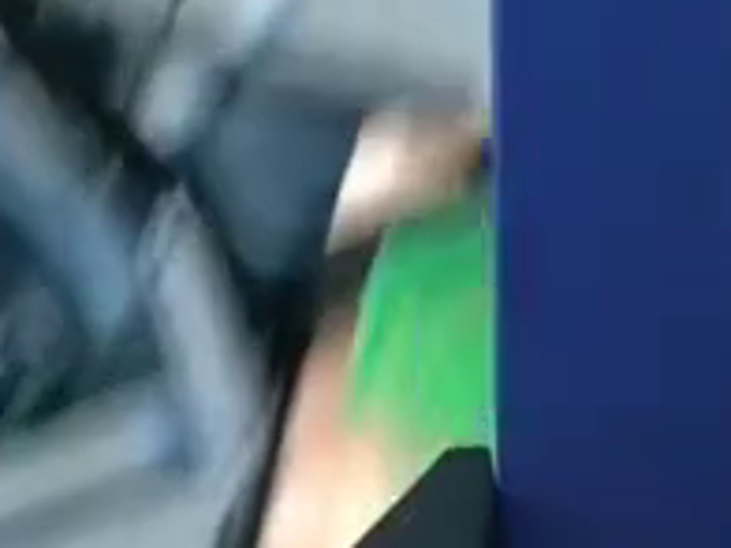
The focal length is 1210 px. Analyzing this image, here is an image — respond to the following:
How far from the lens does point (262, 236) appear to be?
70.9cm

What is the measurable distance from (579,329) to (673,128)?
17mm

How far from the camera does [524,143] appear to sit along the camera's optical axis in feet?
0.273

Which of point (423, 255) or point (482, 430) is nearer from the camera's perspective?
point (482, 430)

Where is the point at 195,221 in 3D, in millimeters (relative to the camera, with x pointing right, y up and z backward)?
(-88, 28, -673)

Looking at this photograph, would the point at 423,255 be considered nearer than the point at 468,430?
No

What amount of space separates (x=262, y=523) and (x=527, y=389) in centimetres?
54.6

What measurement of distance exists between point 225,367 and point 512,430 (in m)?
0.584

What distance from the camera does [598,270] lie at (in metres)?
0.086

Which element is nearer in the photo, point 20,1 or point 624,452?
point 624,452

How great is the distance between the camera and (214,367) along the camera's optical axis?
66.6cm

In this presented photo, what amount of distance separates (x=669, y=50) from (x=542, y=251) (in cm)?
1.7

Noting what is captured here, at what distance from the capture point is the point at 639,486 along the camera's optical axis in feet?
0.304

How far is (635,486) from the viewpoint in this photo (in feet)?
0.304

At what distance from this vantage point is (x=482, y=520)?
0.285ft

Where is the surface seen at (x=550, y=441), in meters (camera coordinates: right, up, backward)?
(0.014, -0.013, -0.093)

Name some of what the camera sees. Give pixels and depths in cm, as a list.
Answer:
- purple block (684, 154): 8.2 cm

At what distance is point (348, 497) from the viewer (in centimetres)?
59.7
